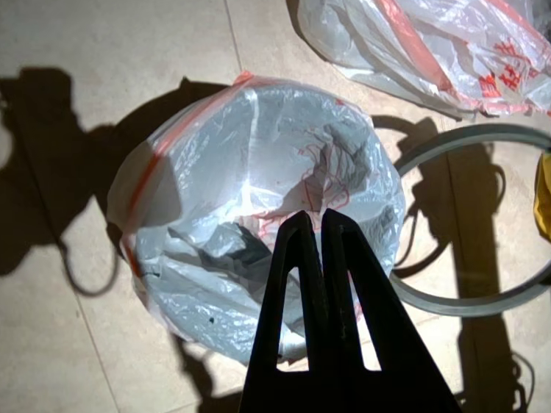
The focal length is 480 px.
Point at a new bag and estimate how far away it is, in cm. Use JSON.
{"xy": [245, 176], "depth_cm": 52.5}
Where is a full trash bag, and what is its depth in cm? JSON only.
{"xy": [436, 44], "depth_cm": 59.3}
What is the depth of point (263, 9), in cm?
65.7
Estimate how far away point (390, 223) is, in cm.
45.2
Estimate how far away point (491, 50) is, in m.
0.589
